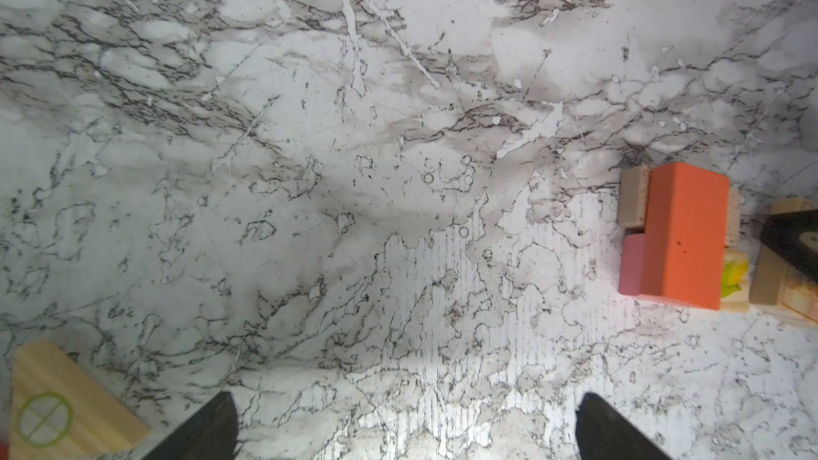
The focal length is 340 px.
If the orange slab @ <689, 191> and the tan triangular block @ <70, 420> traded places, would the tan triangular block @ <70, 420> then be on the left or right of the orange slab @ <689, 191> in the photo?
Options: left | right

right

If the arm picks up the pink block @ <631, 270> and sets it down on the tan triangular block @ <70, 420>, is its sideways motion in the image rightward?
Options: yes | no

no

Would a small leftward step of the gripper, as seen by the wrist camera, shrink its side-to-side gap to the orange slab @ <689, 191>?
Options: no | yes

no

